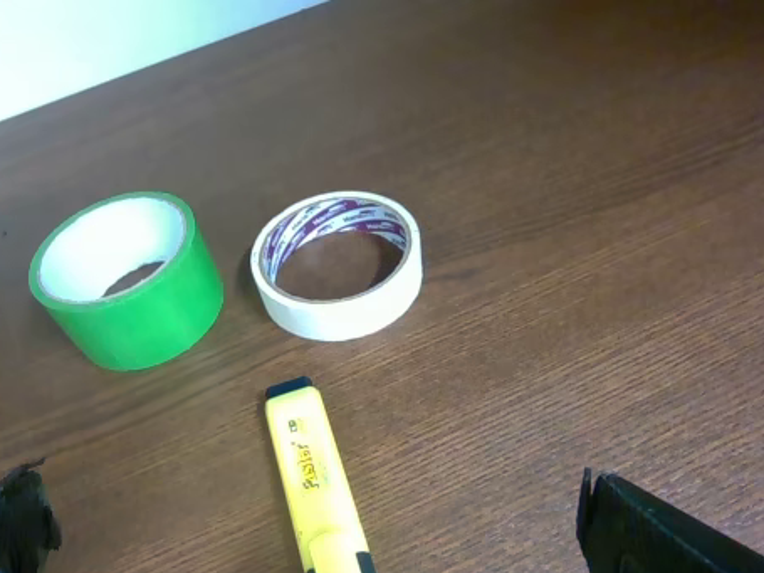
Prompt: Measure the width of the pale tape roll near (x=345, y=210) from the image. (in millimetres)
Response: 85 millimetres

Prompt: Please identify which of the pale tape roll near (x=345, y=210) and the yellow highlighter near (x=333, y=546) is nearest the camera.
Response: The yellow highlighter

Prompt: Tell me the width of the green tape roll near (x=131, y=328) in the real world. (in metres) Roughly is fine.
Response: 0.08 metres

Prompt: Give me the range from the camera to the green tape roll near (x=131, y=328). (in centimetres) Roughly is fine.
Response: 27 centimetres

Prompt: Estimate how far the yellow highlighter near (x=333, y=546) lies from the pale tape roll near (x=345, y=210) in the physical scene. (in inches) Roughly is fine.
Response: 7 inches

